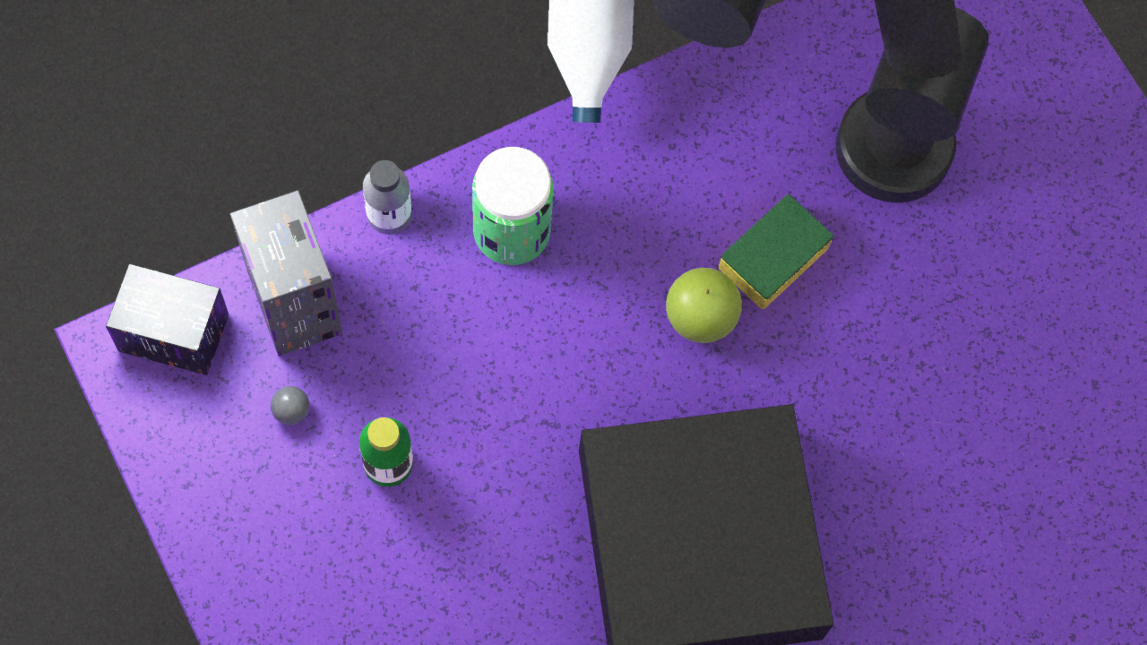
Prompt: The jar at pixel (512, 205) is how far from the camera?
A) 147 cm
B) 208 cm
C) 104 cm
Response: B

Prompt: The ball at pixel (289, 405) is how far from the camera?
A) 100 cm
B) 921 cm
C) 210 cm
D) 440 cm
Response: C

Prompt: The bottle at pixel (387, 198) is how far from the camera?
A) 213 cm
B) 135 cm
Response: A

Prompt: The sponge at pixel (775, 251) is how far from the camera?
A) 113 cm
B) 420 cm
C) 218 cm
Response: C

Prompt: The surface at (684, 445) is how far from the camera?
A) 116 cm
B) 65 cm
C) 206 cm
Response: C

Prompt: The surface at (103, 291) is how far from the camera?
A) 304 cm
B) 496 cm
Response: A

